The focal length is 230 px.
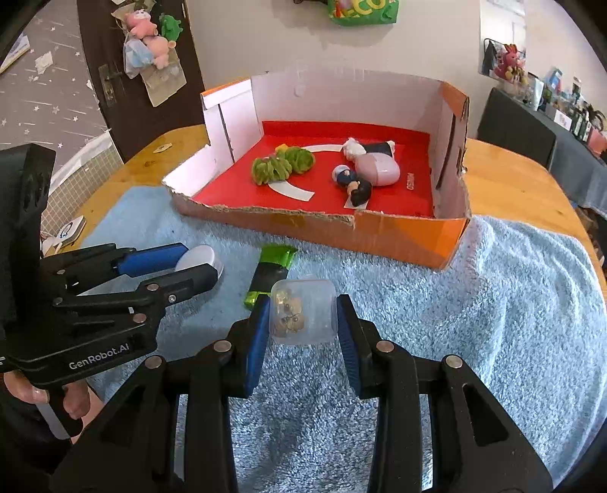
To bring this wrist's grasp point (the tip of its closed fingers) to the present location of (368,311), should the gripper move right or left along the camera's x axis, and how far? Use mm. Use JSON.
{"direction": "right", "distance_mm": 42}

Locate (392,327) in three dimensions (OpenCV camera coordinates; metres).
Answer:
(0.058, 0.054, 0.135)

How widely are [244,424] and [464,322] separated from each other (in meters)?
0.15

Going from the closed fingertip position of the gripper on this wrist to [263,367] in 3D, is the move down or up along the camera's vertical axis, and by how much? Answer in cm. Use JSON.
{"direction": "down", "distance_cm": 4.1}

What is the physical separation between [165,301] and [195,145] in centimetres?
39.9

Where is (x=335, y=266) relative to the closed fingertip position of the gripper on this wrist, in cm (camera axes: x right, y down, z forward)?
(2.4, -1.8, 4.4)

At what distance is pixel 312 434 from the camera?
9.7 cm

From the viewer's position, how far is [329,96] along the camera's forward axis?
0.28 meters

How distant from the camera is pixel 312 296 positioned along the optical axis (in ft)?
0.36

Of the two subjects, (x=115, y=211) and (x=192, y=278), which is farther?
(x=115, y=211)

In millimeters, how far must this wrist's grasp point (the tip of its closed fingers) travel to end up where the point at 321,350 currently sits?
32

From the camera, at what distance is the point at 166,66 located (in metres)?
0.91

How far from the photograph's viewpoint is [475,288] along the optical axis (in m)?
0.14

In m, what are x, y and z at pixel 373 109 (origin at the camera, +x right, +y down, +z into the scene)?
(0.095, -0.177, 0.265)

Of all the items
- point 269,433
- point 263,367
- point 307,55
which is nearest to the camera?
point 269,433

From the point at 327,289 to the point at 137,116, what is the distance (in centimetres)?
143.3

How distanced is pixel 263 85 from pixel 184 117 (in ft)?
4.48

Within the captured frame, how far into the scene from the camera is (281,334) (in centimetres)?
10.8

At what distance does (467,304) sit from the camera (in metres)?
0.13

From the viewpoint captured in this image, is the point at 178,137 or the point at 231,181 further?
the point at 178,137

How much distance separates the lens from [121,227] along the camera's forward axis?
250mm

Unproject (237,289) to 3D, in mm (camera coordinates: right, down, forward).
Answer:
(-48, 36, 170)

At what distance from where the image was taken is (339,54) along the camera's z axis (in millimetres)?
943

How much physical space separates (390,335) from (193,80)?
1.79 metres

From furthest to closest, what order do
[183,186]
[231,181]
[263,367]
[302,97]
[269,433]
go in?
[302,97], [231,181], [183,186], [263,367], [269,433]

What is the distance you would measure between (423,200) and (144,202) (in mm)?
350

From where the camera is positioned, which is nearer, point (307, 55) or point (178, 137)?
point (178, 137)
